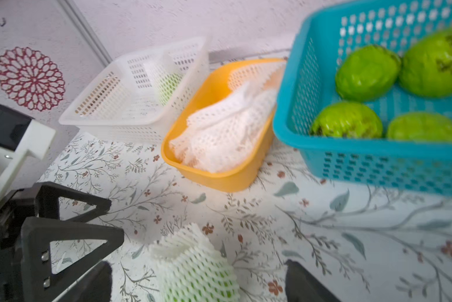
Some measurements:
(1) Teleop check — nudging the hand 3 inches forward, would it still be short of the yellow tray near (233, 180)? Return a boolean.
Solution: true
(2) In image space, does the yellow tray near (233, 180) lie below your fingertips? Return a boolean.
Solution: false
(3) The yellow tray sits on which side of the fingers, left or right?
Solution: right
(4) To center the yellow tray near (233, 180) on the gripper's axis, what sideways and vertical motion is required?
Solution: 1.8 inches to the right; 2.0 inches down
